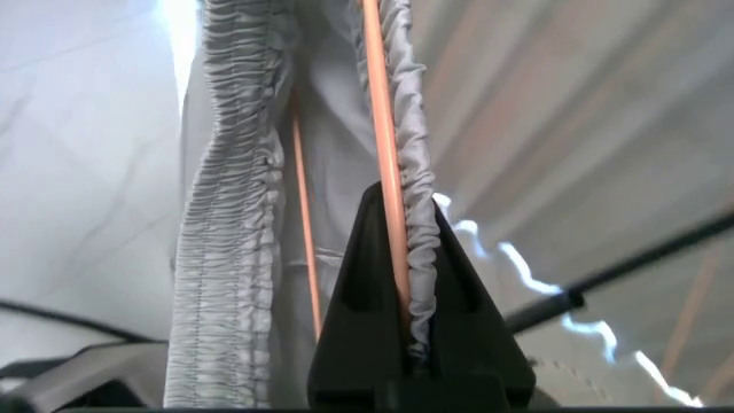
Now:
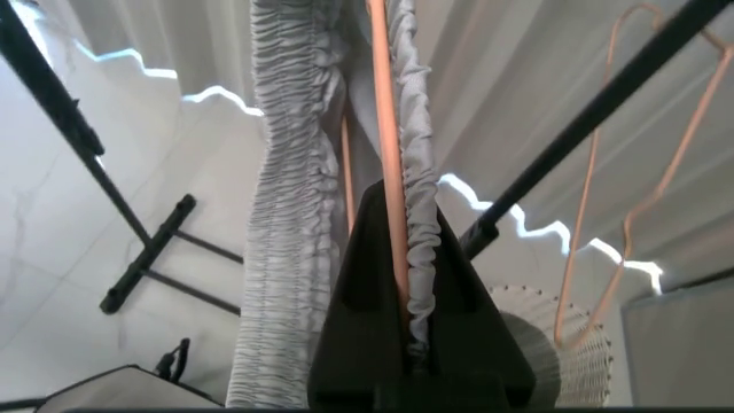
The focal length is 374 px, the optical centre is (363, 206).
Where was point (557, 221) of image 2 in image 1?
[603, 323]
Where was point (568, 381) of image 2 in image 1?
out of view
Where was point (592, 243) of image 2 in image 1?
[636, 356]
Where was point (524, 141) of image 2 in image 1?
[599, 236]
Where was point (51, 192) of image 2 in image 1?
[163, 150]
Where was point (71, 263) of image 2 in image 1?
[161, 215]
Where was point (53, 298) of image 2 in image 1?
[138, 241]
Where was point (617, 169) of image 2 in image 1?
[689, 291]
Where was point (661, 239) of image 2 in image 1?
[719, 379]
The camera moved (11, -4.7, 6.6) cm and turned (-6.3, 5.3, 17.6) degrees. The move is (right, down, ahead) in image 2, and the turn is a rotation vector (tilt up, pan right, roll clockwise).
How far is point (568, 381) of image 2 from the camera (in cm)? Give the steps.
In image 1: out of view, so can't triangulate
Estimated depth ~ 81.1 cm
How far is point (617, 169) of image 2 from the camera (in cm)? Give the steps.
In image 1: (689, 291)
Lens distortion: too large to triangulate
Estimated depth ~ 110.0 cm
